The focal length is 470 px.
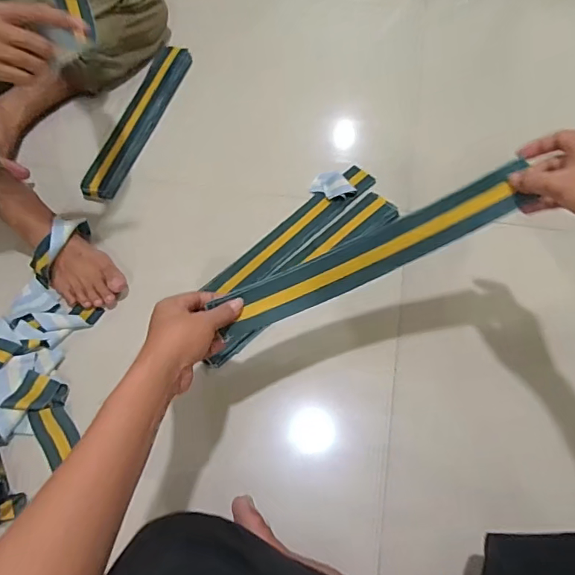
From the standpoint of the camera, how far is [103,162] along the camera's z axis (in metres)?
0.852

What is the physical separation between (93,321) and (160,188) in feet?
0.945

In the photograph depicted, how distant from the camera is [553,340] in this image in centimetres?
74.9

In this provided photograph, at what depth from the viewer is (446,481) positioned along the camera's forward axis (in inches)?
24.03

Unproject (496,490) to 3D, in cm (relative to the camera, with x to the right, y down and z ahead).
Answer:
(26.9, 26.1, 60.2)

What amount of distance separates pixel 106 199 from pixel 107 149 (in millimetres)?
111

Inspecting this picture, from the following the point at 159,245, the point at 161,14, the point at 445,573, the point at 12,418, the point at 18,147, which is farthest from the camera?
the point at 161,14

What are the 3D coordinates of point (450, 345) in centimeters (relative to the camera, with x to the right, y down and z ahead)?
(23.4, 8.3, 67.4)

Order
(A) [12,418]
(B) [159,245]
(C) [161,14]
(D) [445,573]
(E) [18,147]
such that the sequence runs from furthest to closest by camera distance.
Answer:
(C) [161,14], (E) [18,147], (B) [159,245], (A) [12,418], (D) [445,573]

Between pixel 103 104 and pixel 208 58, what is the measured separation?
13.28 inches

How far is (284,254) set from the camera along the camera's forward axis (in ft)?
2.476

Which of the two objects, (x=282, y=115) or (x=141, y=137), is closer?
(x=141, y=137)

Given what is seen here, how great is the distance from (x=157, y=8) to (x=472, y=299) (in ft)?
2.819

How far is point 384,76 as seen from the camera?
1.072 metres

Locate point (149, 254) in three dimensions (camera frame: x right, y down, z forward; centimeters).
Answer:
(-23.2, -5.6, 78.7)

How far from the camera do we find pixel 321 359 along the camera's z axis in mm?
675

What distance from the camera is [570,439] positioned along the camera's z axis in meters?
0.624

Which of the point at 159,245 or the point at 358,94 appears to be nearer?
the point at 159,245

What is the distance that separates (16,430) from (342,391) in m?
0.444

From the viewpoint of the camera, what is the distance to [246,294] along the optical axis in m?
0.561

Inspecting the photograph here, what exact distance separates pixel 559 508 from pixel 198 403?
47.6 cm

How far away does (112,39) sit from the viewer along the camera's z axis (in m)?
0.933
